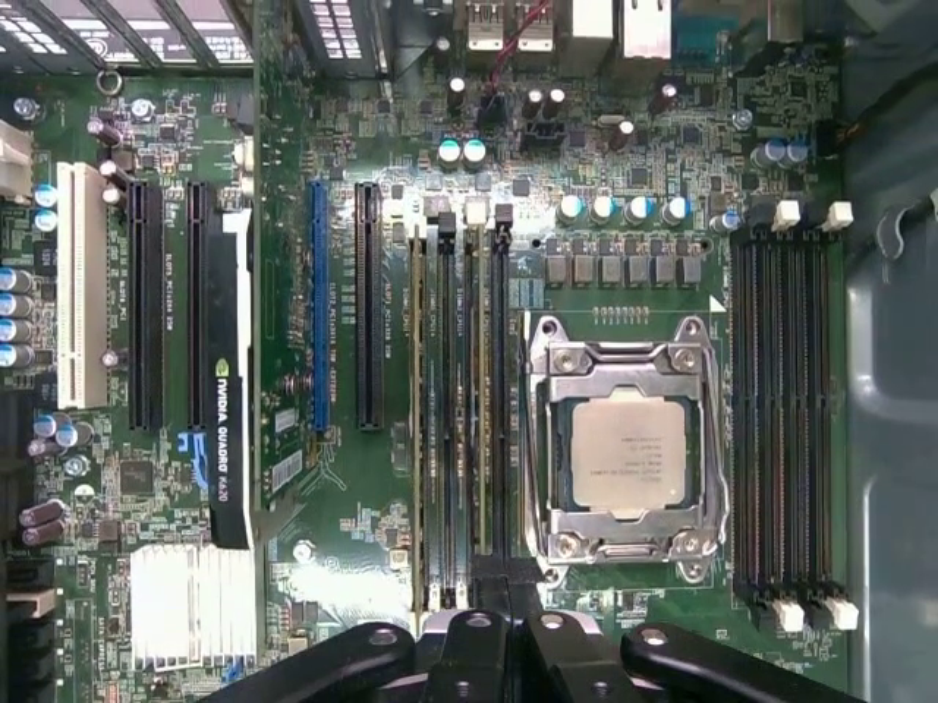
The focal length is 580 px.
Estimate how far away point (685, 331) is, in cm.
22.3
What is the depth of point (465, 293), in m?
0.219
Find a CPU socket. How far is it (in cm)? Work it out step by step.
Location: (623, 418)
Edges: (623, 343), (625, 562)
Size in the image = sqrt((625 - 623)^2 + (562 - 343)^2) = 219 px
Real size ≈ 8.2 cm
Depth = focal length * real size / size in the image = 580 * 8.2 / 219 = 21.7 cm
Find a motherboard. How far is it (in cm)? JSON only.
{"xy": [349, 343], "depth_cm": 21.8}
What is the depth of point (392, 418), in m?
0.219
